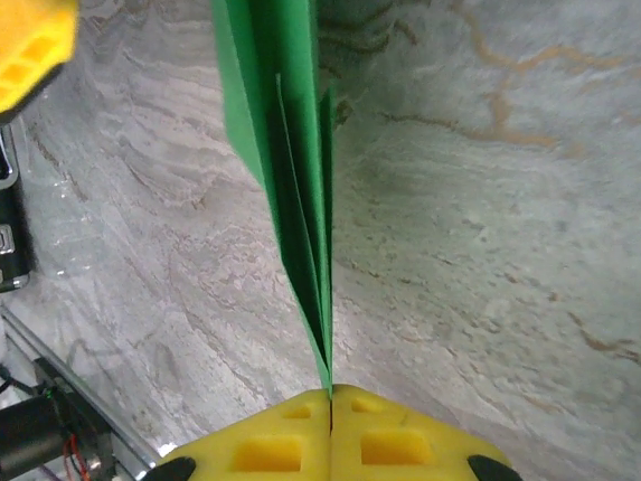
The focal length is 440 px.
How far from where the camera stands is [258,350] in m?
0.178

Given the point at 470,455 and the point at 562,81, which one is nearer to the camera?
the point at 470,455

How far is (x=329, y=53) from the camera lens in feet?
0.405

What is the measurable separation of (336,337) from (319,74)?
82 millimetres

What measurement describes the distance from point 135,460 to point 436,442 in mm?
332

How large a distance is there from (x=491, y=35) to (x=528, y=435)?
0.301 ft

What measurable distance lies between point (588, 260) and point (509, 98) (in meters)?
0.037

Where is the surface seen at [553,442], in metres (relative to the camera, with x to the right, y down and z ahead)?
(0.053, 0.046, 0.098)

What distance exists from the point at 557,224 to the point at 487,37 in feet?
0.139

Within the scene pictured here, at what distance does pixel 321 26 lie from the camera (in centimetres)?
12.3

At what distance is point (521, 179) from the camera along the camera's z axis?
0.304 ft

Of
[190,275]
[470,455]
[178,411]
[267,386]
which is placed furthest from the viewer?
[178,411]

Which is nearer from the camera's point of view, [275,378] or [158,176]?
[275,378]

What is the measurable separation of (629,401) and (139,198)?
222 millimetres

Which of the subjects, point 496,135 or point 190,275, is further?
point 190,275

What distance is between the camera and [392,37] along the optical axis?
0.108 meters

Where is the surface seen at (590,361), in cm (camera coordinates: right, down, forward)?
(5.6, 2.5, 9.0)

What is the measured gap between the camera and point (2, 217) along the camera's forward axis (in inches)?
15.84

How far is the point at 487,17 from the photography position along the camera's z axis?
92mm

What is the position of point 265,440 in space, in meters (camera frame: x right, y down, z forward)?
(-0.009, 0.033, 0.071)

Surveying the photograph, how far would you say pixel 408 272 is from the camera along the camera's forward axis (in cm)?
11.8

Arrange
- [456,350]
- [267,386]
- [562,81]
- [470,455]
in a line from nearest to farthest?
[470,455]
[562,81]
[456,350]
[267,386]

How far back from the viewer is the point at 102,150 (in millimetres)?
255
